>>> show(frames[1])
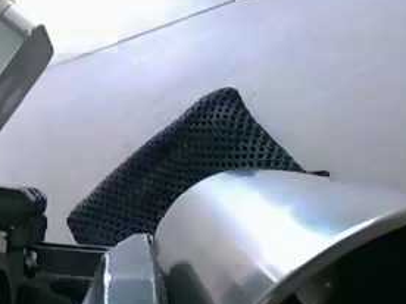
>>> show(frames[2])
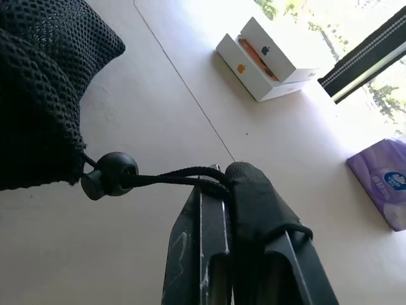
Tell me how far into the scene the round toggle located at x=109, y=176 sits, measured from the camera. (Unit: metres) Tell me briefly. 0.087m from the camera.
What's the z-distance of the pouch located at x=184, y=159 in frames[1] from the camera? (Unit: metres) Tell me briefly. It's 0.275m away.
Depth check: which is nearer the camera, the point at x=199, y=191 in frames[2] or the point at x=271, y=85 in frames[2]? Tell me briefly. That would be the point at x=199, y=191 in frames[2].
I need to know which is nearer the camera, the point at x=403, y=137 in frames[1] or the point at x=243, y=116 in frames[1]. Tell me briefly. Should be the point at x=403, y=137 in frames[1].
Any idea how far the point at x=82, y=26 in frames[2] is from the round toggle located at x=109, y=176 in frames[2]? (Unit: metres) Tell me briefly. Approximately 0.105m.
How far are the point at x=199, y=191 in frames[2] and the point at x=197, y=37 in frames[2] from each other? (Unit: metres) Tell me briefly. Somewhere around 0.311m.
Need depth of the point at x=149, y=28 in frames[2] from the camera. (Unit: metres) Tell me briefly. About 0.279m.
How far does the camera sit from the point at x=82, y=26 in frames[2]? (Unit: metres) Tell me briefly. Somewhere near 0.143m.
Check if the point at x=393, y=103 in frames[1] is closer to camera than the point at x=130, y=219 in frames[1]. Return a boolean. True
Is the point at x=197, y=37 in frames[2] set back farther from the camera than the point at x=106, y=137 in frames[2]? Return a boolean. True
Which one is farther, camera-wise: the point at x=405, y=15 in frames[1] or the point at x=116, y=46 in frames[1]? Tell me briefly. It would be the point at x=116, y=46 in frames[1].
